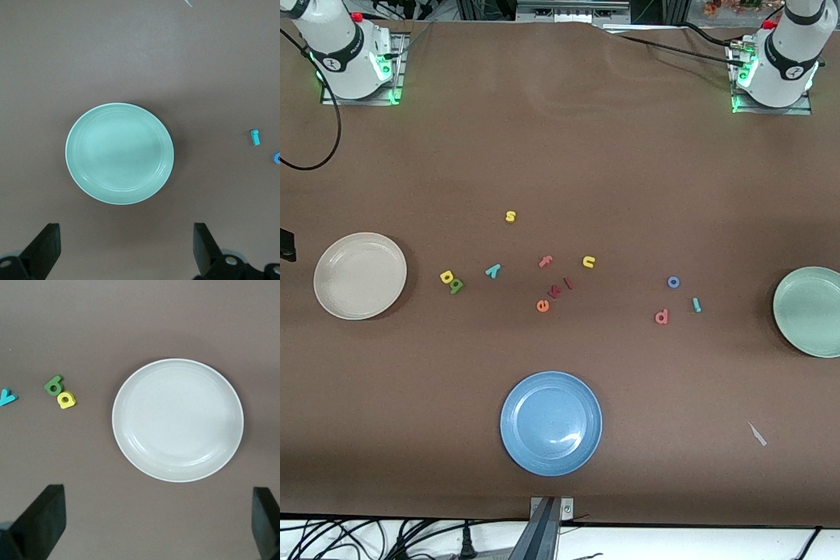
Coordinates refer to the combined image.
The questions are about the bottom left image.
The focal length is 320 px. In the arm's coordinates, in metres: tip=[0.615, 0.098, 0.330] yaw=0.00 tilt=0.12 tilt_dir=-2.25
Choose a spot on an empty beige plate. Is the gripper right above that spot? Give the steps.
Empty beige plate: pixel (178, 421)
Going straight down, the gripper lands at: (188, 373)
Error right in the picture ≈ -0.017 m
Error up in the picture ≈ -0.079 m
Picture right, in the arm's axes = (cos(yaw), sin(yaw)) = (cos(0.00), sin(0.00)) = (1.000, 0.000)
Picture up, in the arm's axes = (-sin(yaw), cos(yaw)) = (0.000, 1.000)
Move = error right · picture right + error up · picture up = -0.017 · (1.000, 0.000) + (-0.079) · (0.000, 1.000) = (-0.017, -0.079) m
Target = tip + move = (0.615, 0.098) + (-0.017, -0.079) = (0.598, 0.019) m
Distance to move = √((-0.017)² + (-0.079)²) = 0.081 m
Lined up (within 0.02 m)? 0.081 ≥ 0.02, so no
